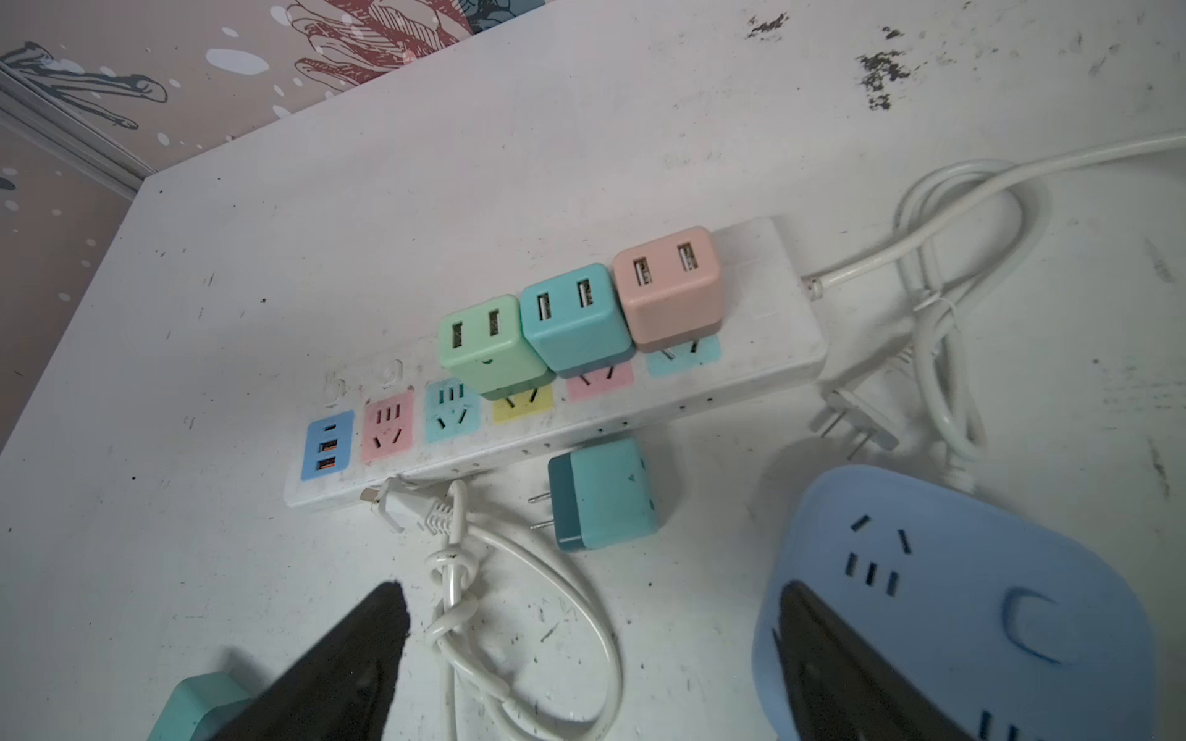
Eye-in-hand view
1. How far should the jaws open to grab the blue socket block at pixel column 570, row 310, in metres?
0.040 metres
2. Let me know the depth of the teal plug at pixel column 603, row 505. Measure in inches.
7.3 inches
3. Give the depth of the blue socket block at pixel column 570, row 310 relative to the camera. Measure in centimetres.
17.0 centimetres
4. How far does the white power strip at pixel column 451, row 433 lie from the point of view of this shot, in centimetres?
22.1 centimetres
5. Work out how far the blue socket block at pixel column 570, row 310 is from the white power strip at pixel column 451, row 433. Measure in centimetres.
10.0 centimetres
